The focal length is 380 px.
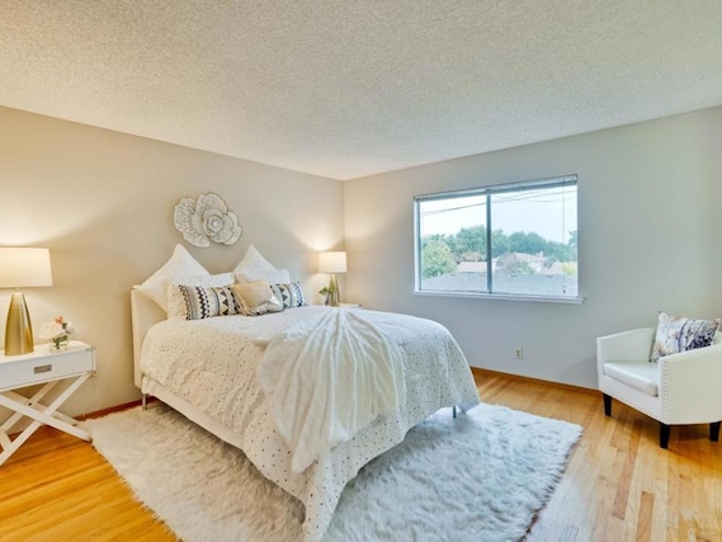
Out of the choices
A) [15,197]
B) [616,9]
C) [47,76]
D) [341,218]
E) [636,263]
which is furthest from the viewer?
[341,218]

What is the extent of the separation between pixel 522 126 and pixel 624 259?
1495mm

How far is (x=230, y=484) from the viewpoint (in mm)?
2134

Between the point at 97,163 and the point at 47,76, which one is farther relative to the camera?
the point at 97,163

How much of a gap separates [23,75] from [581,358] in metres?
4.85

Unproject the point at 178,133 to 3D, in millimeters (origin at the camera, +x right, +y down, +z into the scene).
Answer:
(-1652, -1237, 3336)

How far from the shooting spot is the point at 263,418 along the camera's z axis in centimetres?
199

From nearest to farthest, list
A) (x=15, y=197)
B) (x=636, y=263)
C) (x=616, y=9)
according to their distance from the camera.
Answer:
(x=616, y=9)
(x=15, y=197)
(x=636, y=263)

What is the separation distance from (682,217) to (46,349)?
5034 mm

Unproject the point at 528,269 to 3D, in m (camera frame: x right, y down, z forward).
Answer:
(1.75, -0.01, 3.99)

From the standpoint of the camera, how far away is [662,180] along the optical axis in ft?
10.6

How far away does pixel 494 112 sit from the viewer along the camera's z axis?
298 cm

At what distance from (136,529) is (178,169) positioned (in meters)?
3.02

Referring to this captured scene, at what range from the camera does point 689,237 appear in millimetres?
3133

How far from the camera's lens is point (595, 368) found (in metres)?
3.57

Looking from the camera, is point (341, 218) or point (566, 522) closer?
point (566, 522)

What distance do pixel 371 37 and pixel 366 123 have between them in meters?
1.23

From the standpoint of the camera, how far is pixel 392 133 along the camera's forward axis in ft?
11.3

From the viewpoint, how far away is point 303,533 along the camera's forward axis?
5.53ft

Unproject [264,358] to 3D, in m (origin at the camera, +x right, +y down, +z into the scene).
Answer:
(-0.53, 0.48, 2.05)

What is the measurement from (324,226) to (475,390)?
10.1 ft

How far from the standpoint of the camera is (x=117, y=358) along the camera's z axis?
3.26 m

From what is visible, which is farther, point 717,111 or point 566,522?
point 717,111
